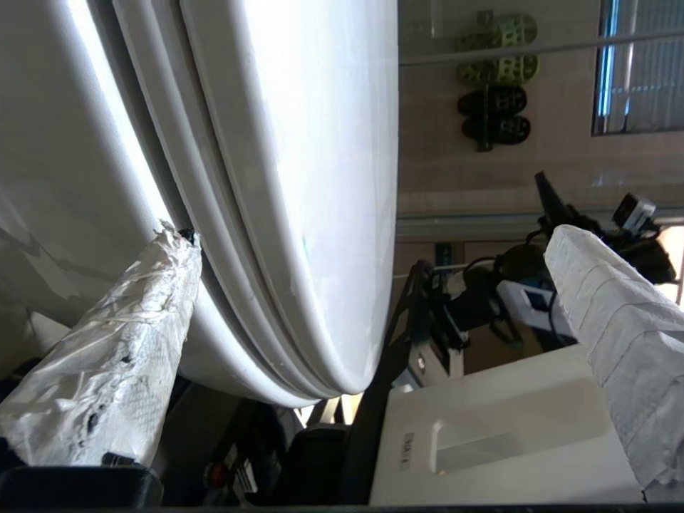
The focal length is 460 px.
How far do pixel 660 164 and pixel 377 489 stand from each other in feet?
4.963

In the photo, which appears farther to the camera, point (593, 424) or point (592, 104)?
point (592, 104)

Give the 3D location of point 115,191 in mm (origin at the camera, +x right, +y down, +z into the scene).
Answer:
(-69, -20, 140)

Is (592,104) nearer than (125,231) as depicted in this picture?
No

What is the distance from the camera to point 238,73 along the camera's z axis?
0.124 m

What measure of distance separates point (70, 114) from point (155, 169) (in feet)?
0.085

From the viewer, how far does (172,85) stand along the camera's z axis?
12.3cm

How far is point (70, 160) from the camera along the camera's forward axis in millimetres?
137

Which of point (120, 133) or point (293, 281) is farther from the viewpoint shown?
point (293, 281)

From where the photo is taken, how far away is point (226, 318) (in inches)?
6.98

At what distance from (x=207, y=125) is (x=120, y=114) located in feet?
0.076

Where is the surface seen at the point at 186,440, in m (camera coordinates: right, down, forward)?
(-0.152, 0.179, 0.444)

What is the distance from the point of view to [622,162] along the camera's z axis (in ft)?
4.818

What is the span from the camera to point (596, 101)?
144.9cm

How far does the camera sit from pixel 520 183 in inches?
60.81

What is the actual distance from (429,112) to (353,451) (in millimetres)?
1342

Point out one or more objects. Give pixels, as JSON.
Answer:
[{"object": "closed lid", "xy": [306, 142]}]

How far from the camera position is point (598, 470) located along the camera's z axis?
0.311 meters
